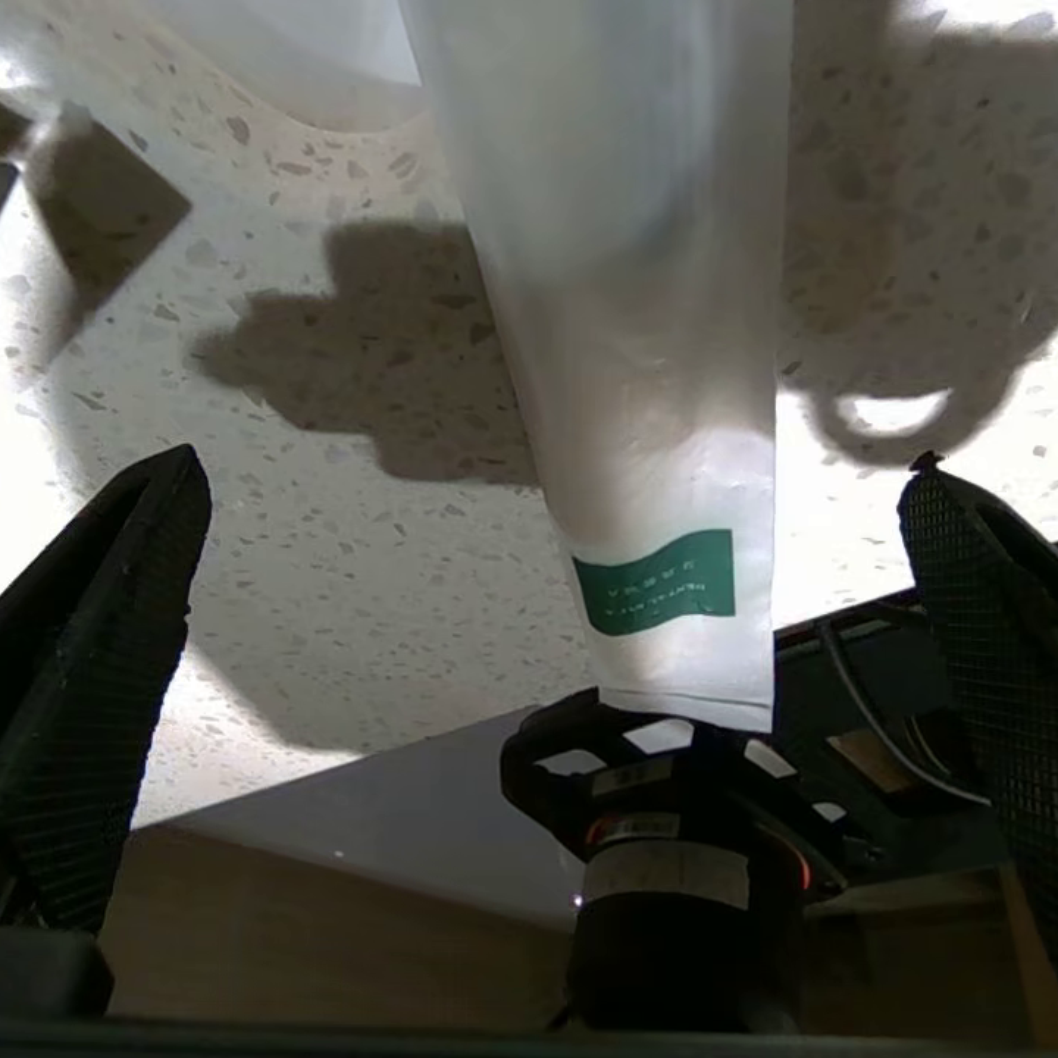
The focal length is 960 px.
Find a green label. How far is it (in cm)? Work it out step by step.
Location: (670, 585)
Edge pixels: (582, 597), (732, 570)
Size in the image = sqrt((732 - 582)^2 + (597 - 570)^2) = 152 px
Real size ≈ 2.7 cm
Depth = focal length * real size / size in the image = 960 * 2.7 / 152 = 17.1 cm
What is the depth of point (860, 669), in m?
0.304
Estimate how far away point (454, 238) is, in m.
0.121
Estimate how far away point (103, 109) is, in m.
0.108
